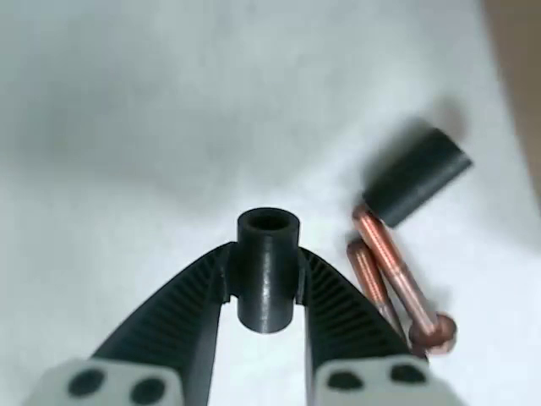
how wide the upright black sleeve at pixel (268, 271) is (inches)?

1.0

